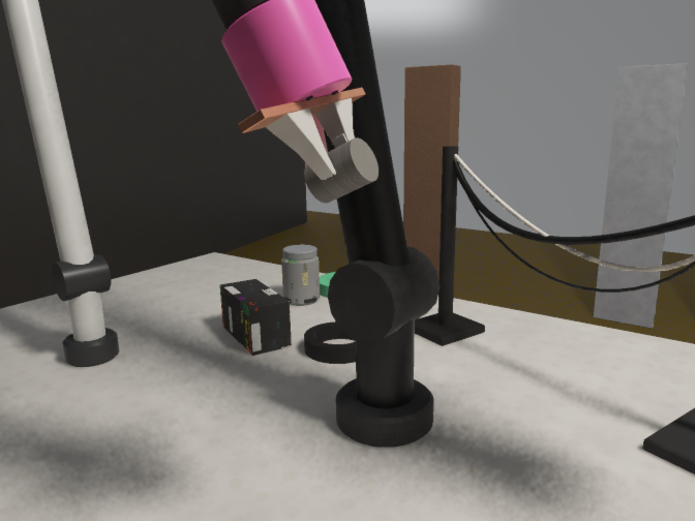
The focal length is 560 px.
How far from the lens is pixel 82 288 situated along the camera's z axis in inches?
30.93

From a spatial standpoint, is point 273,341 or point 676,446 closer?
point 676,446

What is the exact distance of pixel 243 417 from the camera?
666 mm

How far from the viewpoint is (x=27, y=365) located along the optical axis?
0.82m

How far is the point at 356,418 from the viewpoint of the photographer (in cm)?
59.9

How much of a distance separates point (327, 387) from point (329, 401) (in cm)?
3.8

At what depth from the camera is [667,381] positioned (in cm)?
73.0

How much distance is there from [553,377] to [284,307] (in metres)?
0.40

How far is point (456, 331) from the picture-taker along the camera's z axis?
87.3cm

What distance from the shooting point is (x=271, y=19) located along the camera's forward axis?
13.17 inches

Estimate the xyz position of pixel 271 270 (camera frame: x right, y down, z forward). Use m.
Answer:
(-0.175, 0.022, 1.289)

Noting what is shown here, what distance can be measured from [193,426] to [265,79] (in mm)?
449

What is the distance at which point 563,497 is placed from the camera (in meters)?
0.52

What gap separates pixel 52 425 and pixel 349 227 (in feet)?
1.38

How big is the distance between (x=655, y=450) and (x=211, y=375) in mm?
546

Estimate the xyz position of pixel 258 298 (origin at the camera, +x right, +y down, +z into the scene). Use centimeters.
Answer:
(-13.7, 5.8, 85.9)

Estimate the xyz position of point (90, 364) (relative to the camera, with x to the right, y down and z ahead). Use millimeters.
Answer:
(-368, 149, 805)

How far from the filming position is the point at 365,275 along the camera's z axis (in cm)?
56.2

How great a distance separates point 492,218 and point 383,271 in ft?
0.95
